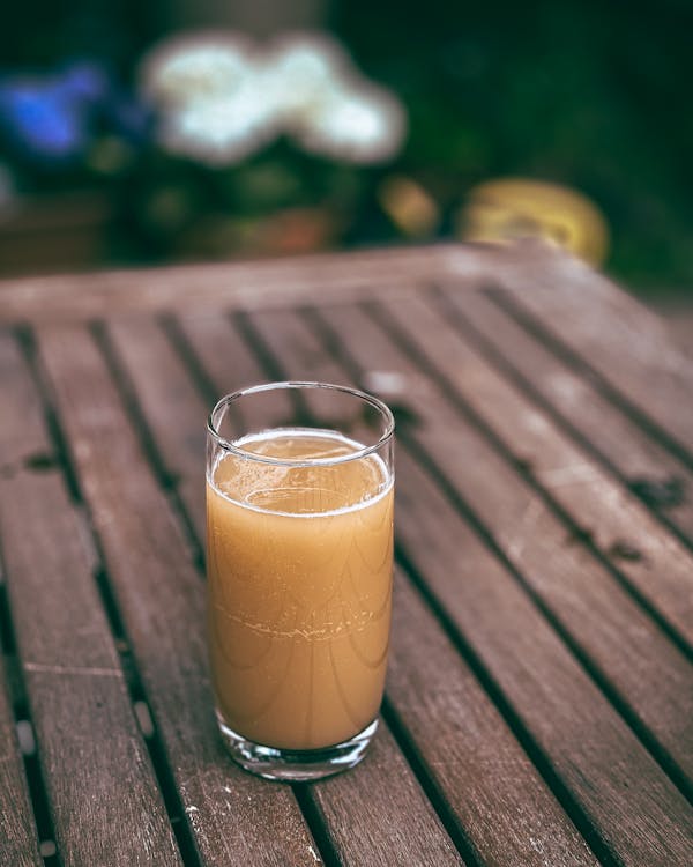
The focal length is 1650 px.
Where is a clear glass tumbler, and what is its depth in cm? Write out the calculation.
Location: (300, 573)
Endpoints: (297, 778), (300, 383)
Size in the image = sqrt((300 - 297)^2 + (778 - 383)^2) = 395 px
True size ≈ 14.9 cm
Distance from the camera = focal length * true size / size in the image = 1650 * 14.9 / 395 = 62.2 cm
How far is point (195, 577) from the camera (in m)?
0.716
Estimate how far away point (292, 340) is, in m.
0.910
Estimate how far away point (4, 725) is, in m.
0.644
